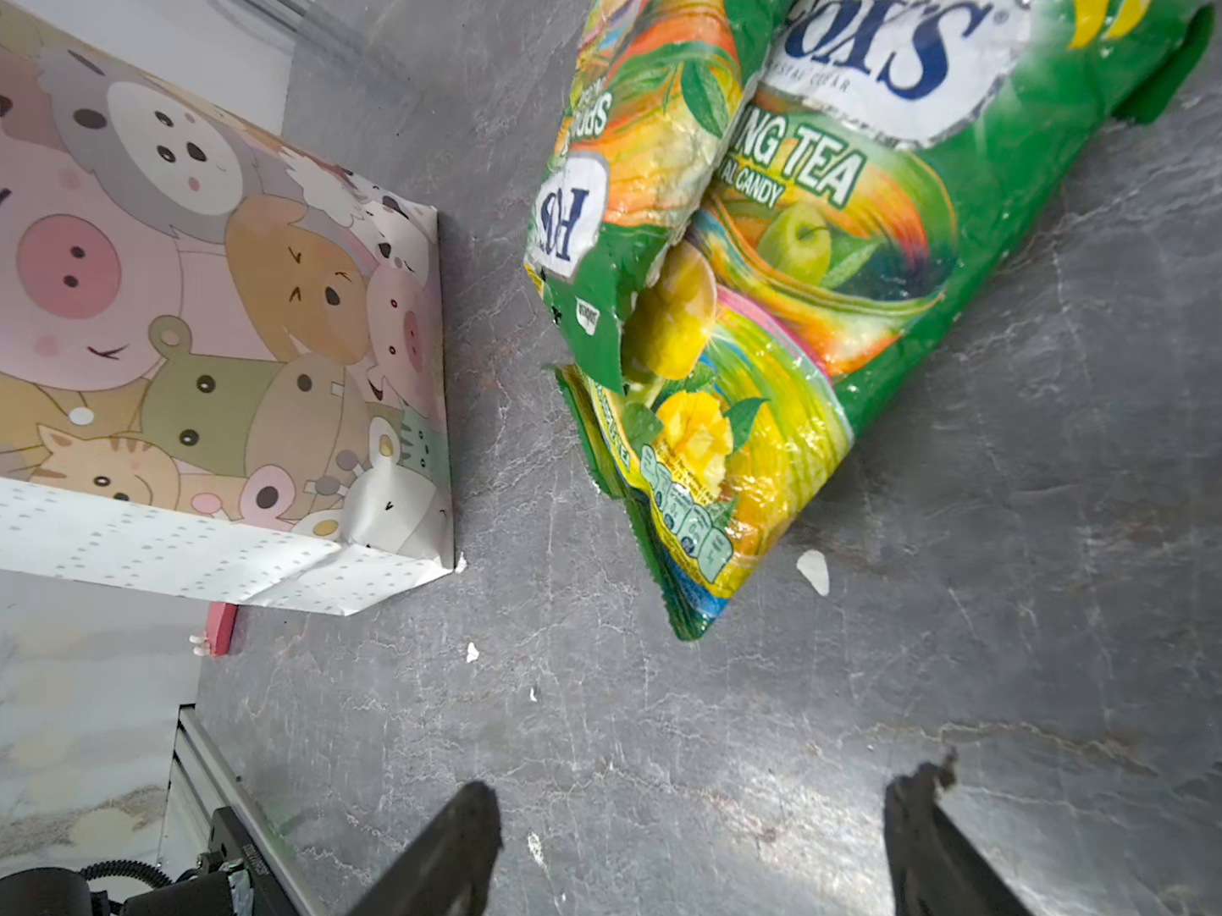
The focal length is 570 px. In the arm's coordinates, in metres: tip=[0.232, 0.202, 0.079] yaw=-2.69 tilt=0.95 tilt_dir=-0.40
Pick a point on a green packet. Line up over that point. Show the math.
Green packet: at (920, 118)
Going straight down, the gripper lands at: (865, 741)
Error right in the image ≈ 0.037 m
Error up in the image ≈ 0.122 m
Image right, in the arm's axes = (cos(yaw), sin(yaw)) = (cos(-2.69), sin(-2.69)) = (-0.900, -0.436)
Image up, in the arm's axes = (-sin(yaw), cos(yaw)) = (0.436, -0.900)
Move = error right × image right + error up × image up = 0.037 × (-0.900, -0.436) + 0.122 × (0.436, -0.900) = (0.020, -0.126) m
Goal = tip + move = (0.232, 0.202) + (0.020, -0.126) = (0.252, 0.076) m
Length of the move = √(0.020² + (-0.126)²) = 0.128 m
Lined up before moving (within 0.02 m)? 0.128 ≥ 0.02, so no
